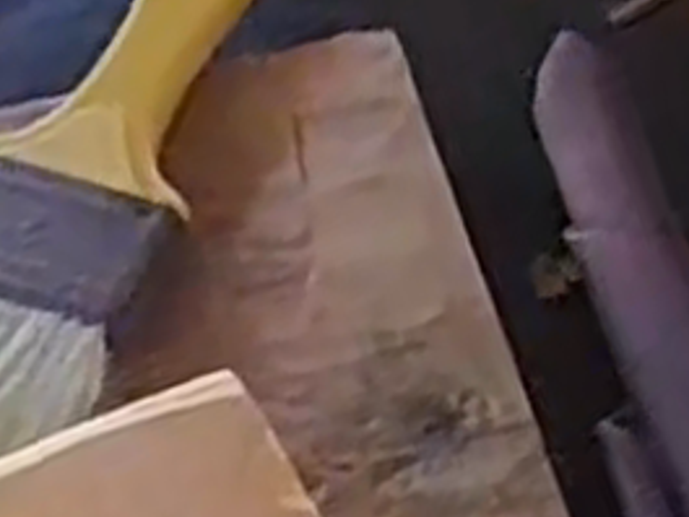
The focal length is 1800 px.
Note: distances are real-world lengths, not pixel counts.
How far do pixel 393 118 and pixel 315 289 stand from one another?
1.57 inches

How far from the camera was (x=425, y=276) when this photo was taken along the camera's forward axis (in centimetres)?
33.4

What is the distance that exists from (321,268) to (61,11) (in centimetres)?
11.3

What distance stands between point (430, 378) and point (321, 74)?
0.235ft

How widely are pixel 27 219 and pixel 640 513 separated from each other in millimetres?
123

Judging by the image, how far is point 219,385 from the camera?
286 millimetres

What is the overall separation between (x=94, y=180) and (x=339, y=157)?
4.6 cm

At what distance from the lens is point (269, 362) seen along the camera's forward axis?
0.329 m

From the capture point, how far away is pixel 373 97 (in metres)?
0.356

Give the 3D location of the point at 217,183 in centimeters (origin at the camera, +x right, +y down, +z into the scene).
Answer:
(-2.4, -1.5, 35.0)

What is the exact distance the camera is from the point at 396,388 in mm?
324

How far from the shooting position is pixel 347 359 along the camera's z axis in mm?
328

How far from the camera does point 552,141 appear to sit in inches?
13.98

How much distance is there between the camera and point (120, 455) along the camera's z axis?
277mm

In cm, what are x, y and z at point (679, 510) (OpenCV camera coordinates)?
(5.8, 4.4, 31.4)

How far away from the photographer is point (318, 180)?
0.348 meters

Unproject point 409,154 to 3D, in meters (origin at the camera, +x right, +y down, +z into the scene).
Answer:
(0.013, -0.020, 0.349)
